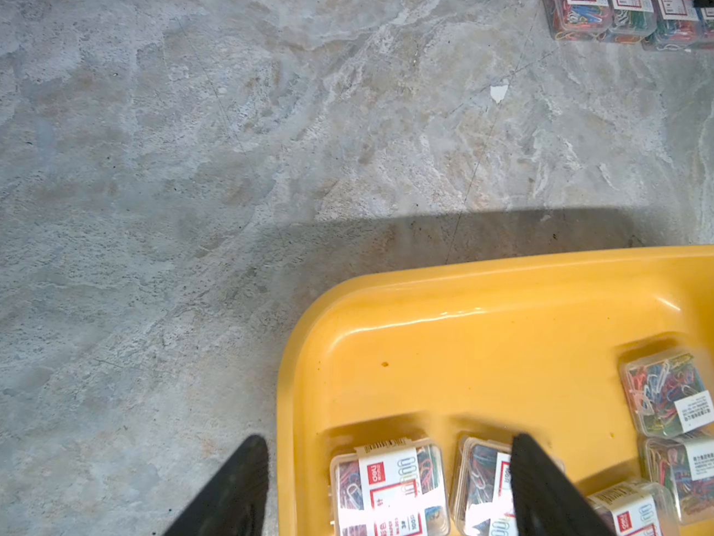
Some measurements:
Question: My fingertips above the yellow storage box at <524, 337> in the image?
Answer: no

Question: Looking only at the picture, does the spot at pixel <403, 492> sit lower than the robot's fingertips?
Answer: yes

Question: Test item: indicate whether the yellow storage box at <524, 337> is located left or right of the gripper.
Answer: right

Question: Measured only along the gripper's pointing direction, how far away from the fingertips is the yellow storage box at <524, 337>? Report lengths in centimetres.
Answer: 15.7 centimetres

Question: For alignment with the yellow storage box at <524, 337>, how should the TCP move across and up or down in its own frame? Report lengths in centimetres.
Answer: right by 10.4 centimetres and down by 10.1 centimetres

